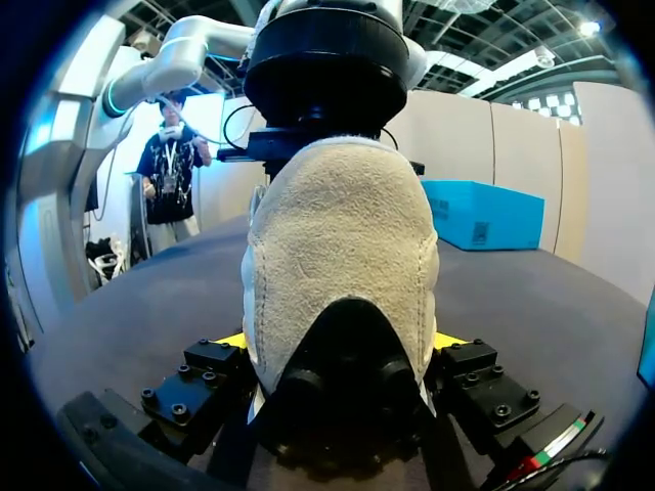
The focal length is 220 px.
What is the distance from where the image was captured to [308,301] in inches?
2.51

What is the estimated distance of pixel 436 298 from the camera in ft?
0.709

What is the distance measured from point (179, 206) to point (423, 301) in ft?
4.880

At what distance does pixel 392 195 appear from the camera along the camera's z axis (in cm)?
6.7

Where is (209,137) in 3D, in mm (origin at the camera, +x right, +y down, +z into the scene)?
(-1168, -1007, 1440)

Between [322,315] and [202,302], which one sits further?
[202,302]

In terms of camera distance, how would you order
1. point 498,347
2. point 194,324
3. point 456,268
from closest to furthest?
point 498,347
point 194,324
point 456,268

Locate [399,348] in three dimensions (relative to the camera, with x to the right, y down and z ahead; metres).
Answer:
(0.018, 0.030, 0.061)

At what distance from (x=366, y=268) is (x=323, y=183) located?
29mm

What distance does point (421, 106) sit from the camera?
1526mm

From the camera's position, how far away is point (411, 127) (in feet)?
5.274

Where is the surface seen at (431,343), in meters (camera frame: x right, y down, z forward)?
(0.035, 0.036, 0.073)

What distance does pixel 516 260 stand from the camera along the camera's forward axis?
1.087 feet

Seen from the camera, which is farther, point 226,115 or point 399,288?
point 226,115

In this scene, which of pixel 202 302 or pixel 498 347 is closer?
pixel 498 347

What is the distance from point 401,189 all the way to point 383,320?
0.140ft

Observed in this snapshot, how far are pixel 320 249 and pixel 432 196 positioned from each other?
1.722 ft

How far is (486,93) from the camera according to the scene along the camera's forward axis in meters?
3.012

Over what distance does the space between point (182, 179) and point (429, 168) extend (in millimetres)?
1905

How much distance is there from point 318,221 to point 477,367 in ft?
0.264

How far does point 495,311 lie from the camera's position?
180mm

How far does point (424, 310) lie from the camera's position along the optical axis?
2.75 inches

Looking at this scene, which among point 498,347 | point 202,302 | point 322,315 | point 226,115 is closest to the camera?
point 322,315
